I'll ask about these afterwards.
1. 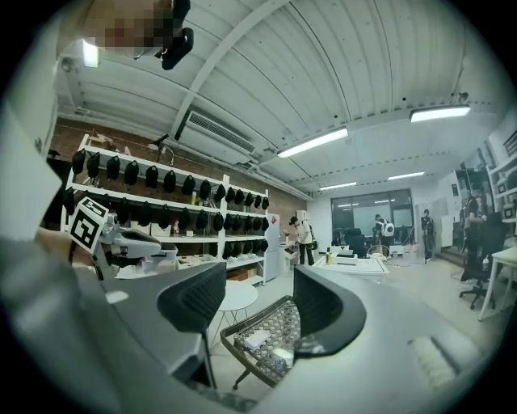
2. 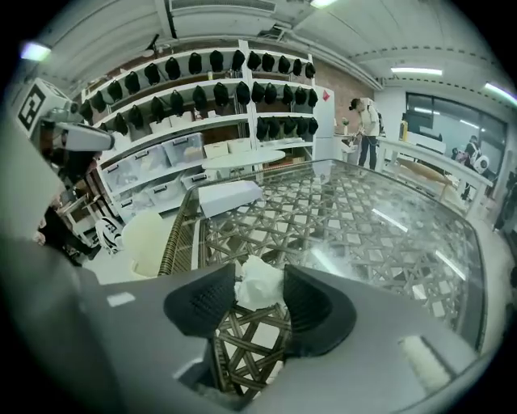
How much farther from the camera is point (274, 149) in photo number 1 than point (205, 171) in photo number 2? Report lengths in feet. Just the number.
3.8
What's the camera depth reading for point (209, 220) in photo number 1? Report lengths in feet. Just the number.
7.1
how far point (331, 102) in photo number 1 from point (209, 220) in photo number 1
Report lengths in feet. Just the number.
9.0
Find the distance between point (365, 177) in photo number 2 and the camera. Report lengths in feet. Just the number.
1.1
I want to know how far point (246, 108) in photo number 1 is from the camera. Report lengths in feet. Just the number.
4.9
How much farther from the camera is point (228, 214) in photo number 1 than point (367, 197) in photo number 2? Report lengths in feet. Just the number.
5.1
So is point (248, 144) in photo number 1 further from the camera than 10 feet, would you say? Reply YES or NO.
NO
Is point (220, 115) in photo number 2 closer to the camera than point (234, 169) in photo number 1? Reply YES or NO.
YES
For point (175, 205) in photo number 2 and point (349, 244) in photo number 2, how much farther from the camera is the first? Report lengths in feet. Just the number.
4.0
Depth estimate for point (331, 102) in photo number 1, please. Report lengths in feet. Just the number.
4.2
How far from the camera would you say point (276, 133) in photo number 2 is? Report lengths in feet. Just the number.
4.6
